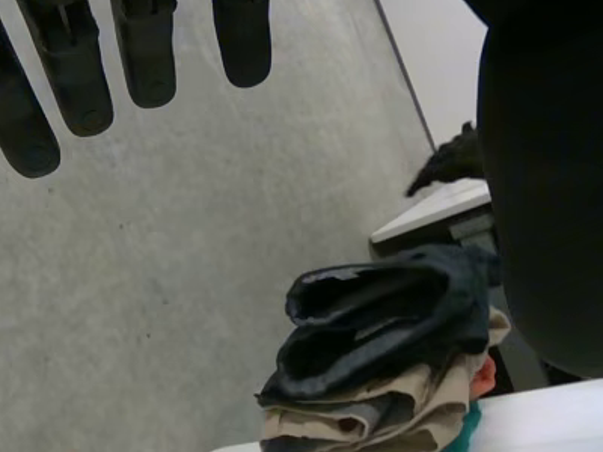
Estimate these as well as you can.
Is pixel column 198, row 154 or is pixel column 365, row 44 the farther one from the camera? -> Pixel column 365, row 44
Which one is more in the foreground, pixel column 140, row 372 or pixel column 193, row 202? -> Pixel column 140, row 372
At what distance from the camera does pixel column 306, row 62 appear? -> 181.5 cm
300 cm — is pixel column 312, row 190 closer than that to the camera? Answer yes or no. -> Yes
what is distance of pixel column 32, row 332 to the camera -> 73.1 cm
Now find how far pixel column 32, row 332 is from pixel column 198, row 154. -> 55.2 cm
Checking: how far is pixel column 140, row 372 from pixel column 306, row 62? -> 121.2 cm
